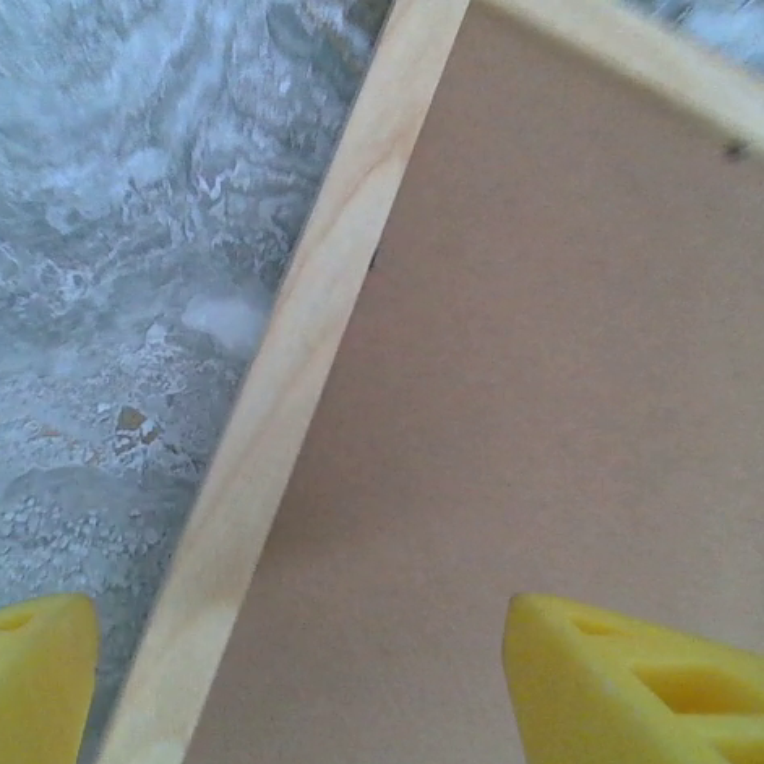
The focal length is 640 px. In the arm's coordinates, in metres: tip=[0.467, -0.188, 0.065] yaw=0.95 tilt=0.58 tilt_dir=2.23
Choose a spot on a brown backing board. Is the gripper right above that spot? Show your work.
Brown backing board: pixel (560, 412)
Where the gripper would land: (264, 577)
Error right in the image ≈ 0.071 m
Error up in the image ≈ 0.035 m
Image right, in the arm's axes = (cos(yaw), sin(yaw)) = (cos(0.95), sin(0.95)) = (0.582, 0.813)
Image up, in the arm's axes = (-sin(yaw), cos(yaw)) = (-0.813, 0.582)
Move = error right × image right + error up × image up = 0.071 × (0.582, 0.813) + 0.035 × (-0.813, 0.582) = (0.013, 0.078) m
Target = tip + move = (0.467, -0.188) + (0.013, 0.078) = (0.480, -0.110) m
Distance to move = √(0.013² + 0.078²) = 0.079 m
Lined up (within 0.02 m)? 0.079 ≥ 0.02, so no
